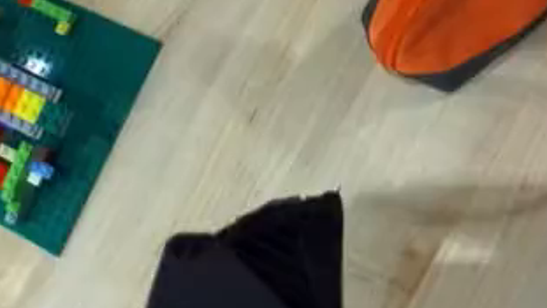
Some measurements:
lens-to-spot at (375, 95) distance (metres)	0.40
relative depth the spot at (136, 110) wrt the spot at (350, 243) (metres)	0.06
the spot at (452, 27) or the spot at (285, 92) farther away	spot at (285, 92)
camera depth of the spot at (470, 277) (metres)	0.36
